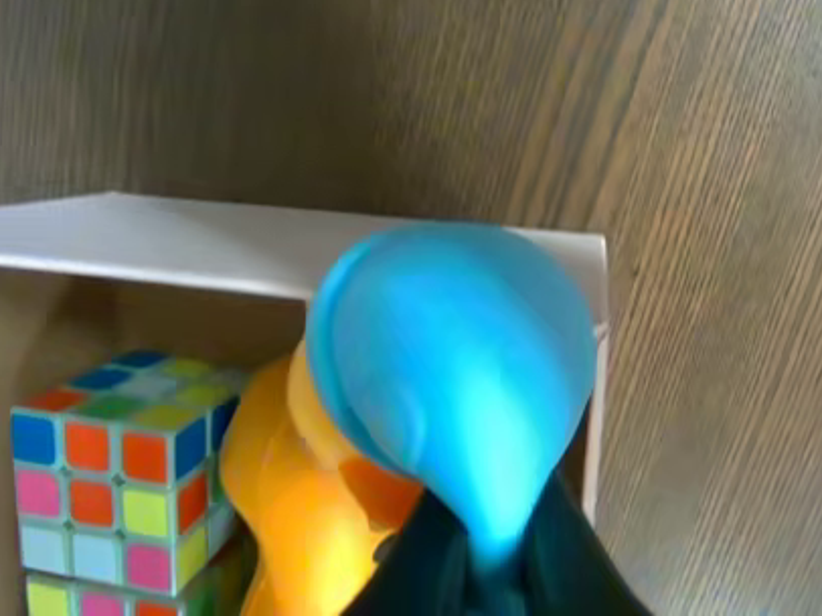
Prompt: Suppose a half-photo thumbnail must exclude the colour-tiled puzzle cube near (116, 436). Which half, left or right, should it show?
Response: Right.

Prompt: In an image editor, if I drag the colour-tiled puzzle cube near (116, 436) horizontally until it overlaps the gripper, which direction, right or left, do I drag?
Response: Right.

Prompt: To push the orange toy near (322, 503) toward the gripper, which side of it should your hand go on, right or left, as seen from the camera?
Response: Left.

